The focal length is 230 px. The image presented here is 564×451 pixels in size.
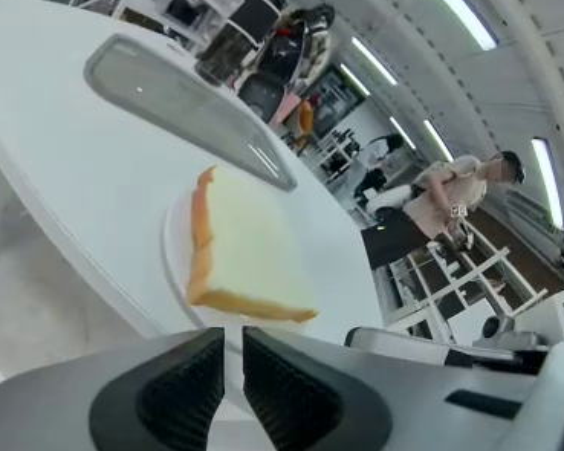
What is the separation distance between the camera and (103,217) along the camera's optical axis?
11.2 cm

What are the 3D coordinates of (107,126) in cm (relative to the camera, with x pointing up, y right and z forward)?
(8.4, -14.5, 15.0)

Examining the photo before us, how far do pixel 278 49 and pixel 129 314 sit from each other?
171.2cm

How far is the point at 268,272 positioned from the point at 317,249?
0.195 meters

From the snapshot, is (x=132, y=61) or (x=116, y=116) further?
(x=132, y=61)

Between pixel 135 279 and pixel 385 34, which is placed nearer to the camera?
pixel 135 279

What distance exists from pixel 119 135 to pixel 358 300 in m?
0.381

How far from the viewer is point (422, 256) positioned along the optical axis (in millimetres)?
4135

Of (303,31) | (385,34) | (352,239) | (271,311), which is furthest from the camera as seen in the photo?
(385,34)

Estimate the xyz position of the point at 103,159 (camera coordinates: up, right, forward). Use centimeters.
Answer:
(4.7, -12.7, 13.1)

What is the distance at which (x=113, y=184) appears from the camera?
0.130 m

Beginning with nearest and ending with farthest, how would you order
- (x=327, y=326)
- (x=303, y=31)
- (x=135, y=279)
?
1. (x=135, y=279)
2. (x=327, y=326)
3. (x=303, y=31)

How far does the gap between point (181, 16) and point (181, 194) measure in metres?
3.259

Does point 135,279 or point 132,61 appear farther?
point 132,61

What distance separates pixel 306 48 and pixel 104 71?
1556 millimetres

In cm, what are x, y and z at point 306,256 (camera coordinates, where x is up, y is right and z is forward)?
(-3.9, 3.2, 30.1)

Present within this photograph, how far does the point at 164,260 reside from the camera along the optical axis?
0.133m

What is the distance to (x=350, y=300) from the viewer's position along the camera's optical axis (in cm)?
33.4

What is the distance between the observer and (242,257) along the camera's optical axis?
0.144m

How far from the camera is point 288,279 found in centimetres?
17.1

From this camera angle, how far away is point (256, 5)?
0.360 meters

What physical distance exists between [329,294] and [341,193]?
3.418m

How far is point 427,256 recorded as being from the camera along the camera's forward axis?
404.0 cm
